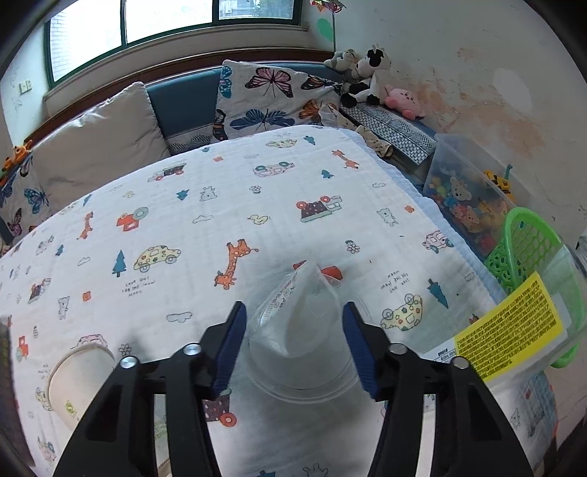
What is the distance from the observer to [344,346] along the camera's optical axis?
0.151 metres

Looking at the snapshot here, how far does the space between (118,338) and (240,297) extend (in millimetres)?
115

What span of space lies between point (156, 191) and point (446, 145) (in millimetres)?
812

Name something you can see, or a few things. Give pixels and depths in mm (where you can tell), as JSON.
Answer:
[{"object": "clear plastic tub", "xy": [304, 352]}, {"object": "cartoon-print blanket", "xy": [206, 235], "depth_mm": 206}, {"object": "paper cup", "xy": [79, 382]}, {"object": "clear toy bin", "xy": [466, 194]}]

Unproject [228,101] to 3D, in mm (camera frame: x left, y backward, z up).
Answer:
(265, -757, 612)

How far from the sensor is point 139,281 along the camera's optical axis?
0.556 ft

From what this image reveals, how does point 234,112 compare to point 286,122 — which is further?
point 286,122

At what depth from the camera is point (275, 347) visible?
0.146 m

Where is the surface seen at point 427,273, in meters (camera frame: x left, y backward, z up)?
(-0.132, -0.193, -0.023)

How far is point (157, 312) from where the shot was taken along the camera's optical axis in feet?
0.509

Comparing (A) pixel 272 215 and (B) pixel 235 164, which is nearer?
(A) pixel 272 215

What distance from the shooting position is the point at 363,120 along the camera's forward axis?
36.64 inches

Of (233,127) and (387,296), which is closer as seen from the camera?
(387,296)

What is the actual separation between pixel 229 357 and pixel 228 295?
0.091 metres

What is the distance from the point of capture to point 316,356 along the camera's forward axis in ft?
0.481

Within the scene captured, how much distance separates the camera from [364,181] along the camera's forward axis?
0.901 feet

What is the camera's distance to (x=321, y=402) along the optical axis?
12.6 cm

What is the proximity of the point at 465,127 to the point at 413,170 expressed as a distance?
35.6cm
